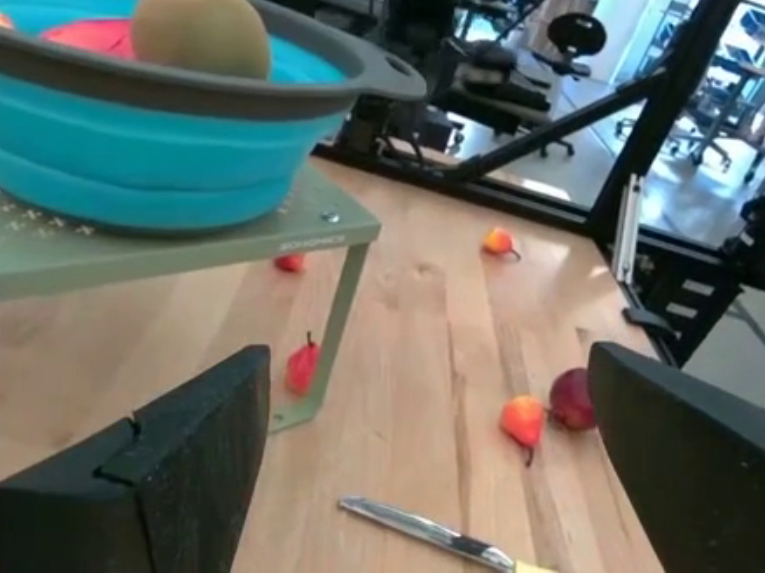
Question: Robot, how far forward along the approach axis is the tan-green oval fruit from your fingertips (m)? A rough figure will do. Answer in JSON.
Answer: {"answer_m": 0.13}

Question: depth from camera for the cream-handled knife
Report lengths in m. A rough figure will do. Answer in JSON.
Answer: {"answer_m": 0.33}

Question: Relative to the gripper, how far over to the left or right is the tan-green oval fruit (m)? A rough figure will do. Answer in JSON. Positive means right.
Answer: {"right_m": -0.08}

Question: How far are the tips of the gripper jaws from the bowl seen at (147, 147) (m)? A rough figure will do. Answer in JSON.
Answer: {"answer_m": 0.13}

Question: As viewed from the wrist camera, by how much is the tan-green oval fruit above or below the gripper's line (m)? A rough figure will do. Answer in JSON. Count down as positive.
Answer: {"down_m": -0.07}

